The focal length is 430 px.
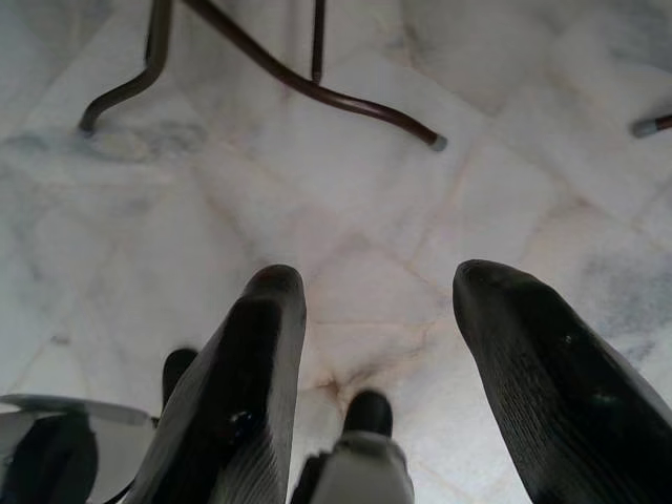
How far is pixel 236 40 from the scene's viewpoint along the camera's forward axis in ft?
1.628

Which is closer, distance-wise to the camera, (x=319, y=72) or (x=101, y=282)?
(x=319, y=72)

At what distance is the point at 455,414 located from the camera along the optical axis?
61.3 cm

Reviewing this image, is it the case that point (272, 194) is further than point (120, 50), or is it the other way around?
point (120, 50)

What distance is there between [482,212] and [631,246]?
22.8cm

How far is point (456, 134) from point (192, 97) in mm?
475

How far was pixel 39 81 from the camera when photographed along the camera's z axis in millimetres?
849

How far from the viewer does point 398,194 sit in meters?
0.687

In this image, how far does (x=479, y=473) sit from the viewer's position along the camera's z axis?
1.958ft

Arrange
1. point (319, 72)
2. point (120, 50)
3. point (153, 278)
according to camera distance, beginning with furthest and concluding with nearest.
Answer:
point (120, 50), point (153, 278), point (319, 72)

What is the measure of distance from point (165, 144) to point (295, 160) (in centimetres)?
24.0

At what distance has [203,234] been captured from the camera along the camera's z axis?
0.700 metres

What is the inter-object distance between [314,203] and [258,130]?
0.550 feet

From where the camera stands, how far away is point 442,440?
0.608 m

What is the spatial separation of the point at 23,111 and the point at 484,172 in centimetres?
88.5

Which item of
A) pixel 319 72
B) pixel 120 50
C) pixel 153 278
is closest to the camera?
pixel 319 72

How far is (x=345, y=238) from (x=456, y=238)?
17.3 cm

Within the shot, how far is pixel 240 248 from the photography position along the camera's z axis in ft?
2.266

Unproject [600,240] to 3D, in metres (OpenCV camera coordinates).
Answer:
(0.407, -0.015, 0.650)

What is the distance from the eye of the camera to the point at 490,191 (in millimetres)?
676

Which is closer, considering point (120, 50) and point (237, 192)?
point (237, 192)

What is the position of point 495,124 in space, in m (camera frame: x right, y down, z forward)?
(0.265, -0.210, 0.704)

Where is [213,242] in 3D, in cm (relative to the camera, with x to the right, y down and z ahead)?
(-20.0, -1.3, 69.6)
